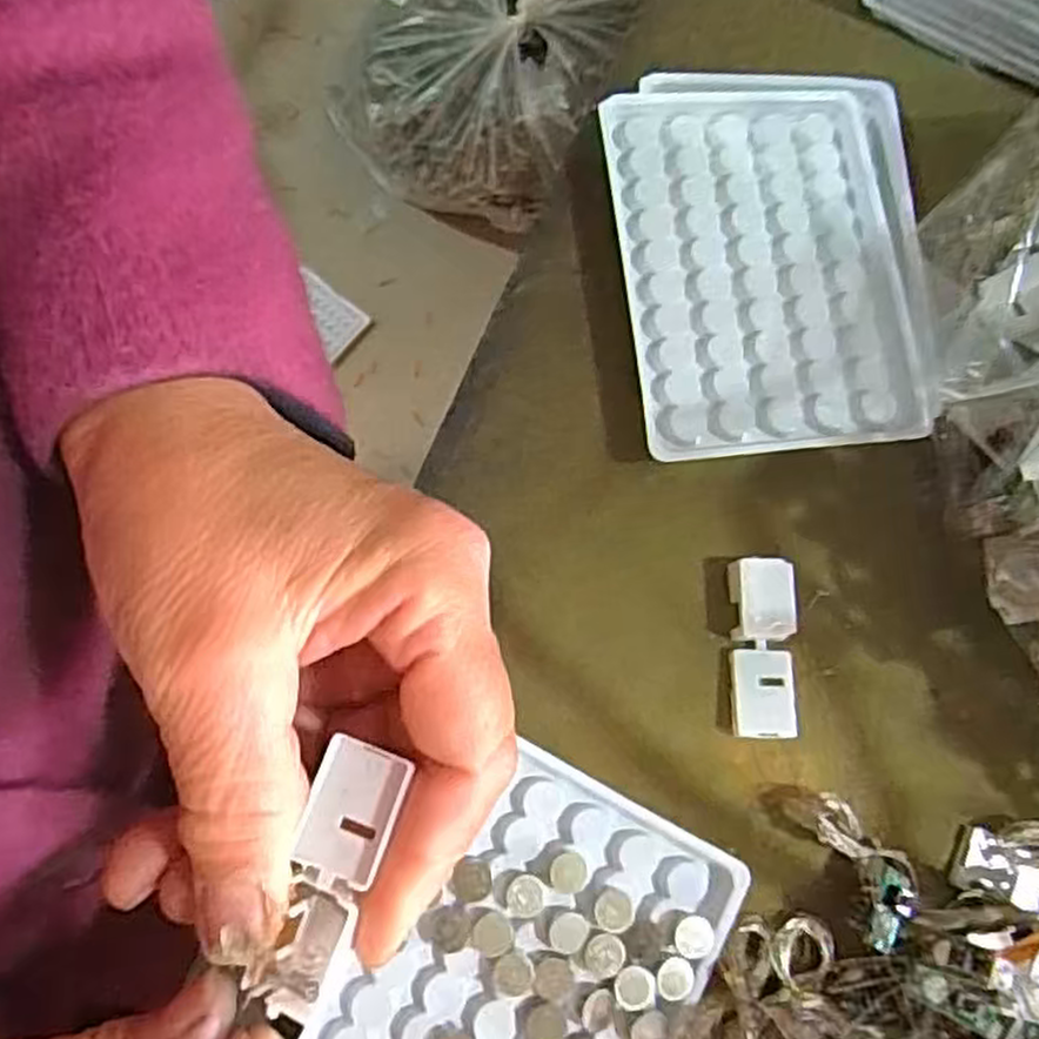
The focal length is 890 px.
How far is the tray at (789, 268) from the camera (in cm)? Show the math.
Edge pixels: (767, 75), (767, 454)
True size ≈ 12.7 cm
Size in pixels = 454 - 75 = 379 px
Depth = focal length * true size / size in pixels = 890 * 12.7 / 379 = 29.8 cm
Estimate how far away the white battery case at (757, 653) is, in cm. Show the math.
Edge pixels: (761, 557), (763, 739)
True size ≈ 5.6 cm
Size in pixels = sqrt((763 - 761)^2 + (739 - 557)^2) = 182 px
Depth = focal length * true size / size in pixels = 890 * 5.6 / 182 = 27.4 cm
